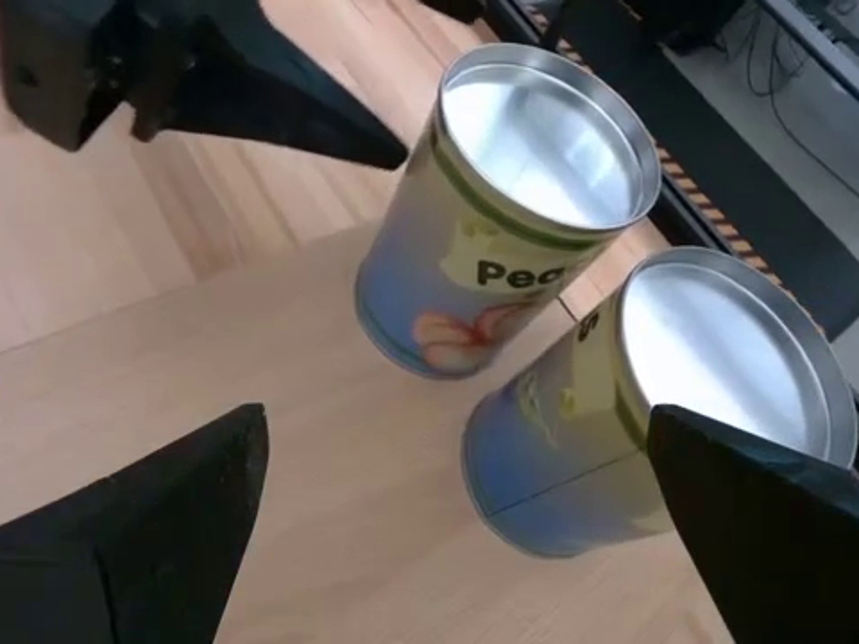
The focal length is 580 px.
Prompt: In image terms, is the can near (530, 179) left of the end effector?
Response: no

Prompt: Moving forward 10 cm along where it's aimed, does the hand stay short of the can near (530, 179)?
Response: no

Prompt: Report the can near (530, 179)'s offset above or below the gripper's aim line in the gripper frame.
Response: 3.8 cm up

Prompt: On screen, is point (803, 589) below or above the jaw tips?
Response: below

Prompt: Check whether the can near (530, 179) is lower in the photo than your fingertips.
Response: no

